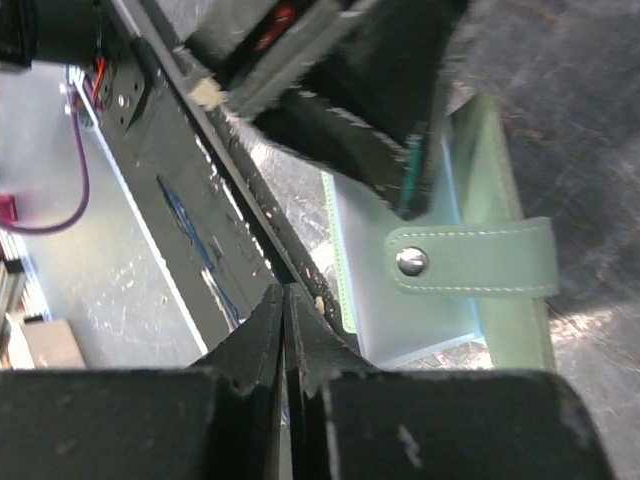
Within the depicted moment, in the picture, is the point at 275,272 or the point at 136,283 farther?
the point at 136,283

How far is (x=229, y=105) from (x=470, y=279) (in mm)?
86

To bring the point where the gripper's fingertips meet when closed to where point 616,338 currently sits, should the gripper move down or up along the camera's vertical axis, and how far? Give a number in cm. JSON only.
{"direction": "down", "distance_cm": 2.2}

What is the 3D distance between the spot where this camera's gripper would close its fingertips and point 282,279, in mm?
151

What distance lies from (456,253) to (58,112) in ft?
1.718

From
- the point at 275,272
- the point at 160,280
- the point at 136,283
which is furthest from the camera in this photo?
the point at 136,283

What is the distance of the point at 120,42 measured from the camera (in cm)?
36.6

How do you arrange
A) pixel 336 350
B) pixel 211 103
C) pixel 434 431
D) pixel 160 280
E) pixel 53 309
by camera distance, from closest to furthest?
pixel 434 431, pixel 336 350, pixel 211 103, pixel 160 280, pixel 53 309

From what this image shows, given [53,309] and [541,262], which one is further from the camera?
[53,309]

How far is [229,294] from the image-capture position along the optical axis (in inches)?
13.21

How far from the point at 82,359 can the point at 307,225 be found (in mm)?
451

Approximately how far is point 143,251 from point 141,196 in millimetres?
55

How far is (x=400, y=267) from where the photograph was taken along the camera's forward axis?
13.7cm

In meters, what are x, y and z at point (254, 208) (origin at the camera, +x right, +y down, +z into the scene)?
(-0.048, -0.023, 0.311)

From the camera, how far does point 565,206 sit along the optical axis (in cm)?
18.6

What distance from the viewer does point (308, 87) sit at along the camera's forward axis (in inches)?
5.03

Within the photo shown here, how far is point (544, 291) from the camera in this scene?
122mm

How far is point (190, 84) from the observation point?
0.358ft

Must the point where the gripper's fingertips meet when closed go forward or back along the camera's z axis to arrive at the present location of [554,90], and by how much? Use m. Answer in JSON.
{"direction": "forward", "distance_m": 0.033}

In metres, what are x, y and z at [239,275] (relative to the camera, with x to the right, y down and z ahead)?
(-0.062, 0.027, 0.325)

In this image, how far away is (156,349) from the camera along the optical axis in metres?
0.424

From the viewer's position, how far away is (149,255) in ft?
1.317

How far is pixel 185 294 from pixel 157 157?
0.400 ft

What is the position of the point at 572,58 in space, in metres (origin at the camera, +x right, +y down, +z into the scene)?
(0.099, -0.071, 0.176)

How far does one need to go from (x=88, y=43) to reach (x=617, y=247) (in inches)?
16.33

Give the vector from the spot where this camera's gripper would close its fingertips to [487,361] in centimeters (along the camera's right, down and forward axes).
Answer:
(9.4, 4.2, 6.8)

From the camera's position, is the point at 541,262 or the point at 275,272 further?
the point at 275,272
